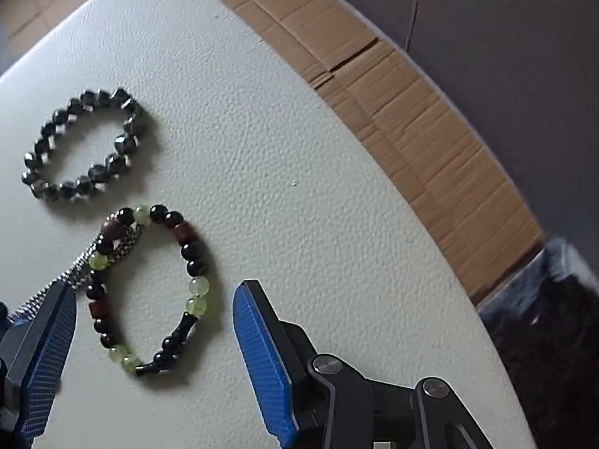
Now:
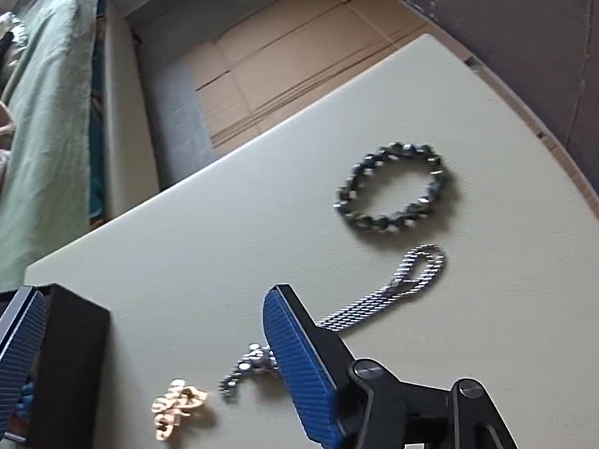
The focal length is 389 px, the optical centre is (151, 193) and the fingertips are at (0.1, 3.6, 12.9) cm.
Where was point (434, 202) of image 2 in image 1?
[123, 159]
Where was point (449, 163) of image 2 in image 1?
[152, 104]
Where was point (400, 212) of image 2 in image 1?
[84, 176]
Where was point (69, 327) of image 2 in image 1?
out of view
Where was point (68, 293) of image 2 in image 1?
out of view
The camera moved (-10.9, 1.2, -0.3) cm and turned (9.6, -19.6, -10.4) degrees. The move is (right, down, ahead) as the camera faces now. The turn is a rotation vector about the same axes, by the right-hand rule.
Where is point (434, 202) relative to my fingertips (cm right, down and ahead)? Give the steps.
In image 1: (123, 159)
Lens distortion: too large to triangulate
Estimated depth ≈ 17.5 cm
Right of the camera ≈ 15.8 cm
Down from the camera ≈ 0.5 cm
Offset = (right, down, depth) - fingertips = (15.8, 0.5, 17.5) - (0.1, 3.6, 12.9) = (15.7, -3.1, 4.6) cm
Is that point where the fingertips would close? no
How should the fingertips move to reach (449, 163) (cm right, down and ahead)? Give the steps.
In image 1: (152, 104)
Lens distortion: too large to triangulate
Estimated depth ≈ 18.1 cm
Right of the camera ≈ 17.7 cm
Down from the camera ≈ -1.8 cm
Offset = (right, down, depth) - fingertips = (17.7, -1.8, 18.1) - (0.1, 3.6, 12.9) = (17.6, -5.4, 5.2) cm
Is that point where the fingertips would close? no
